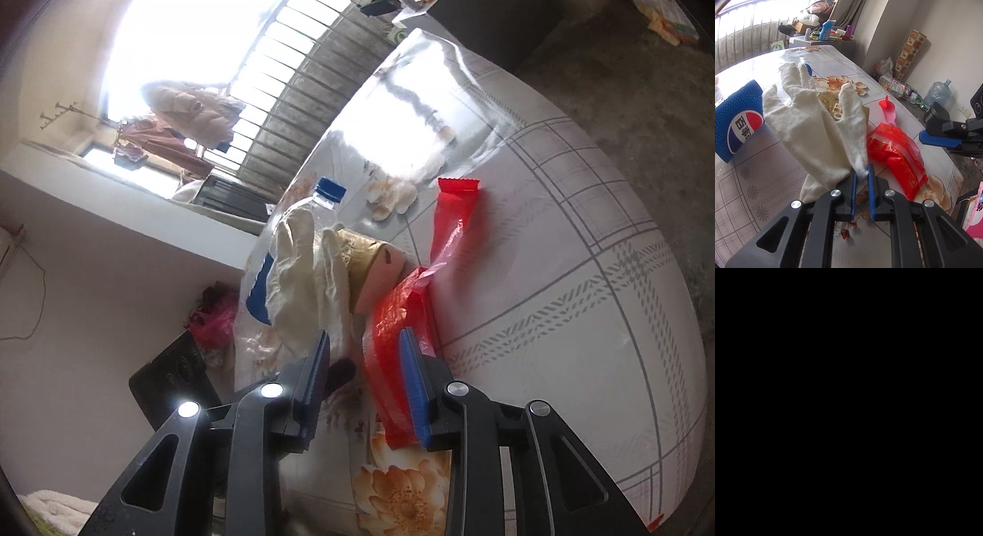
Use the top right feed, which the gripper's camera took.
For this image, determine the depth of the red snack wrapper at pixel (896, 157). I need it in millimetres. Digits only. 138
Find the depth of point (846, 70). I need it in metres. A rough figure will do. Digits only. 0.29
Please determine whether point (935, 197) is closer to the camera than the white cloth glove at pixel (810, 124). no
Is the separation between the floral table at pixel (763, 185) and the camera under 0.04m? no
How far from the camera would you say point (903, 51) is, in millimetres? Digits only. 1149
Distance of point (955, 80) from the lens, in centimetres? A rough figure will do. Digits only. 99
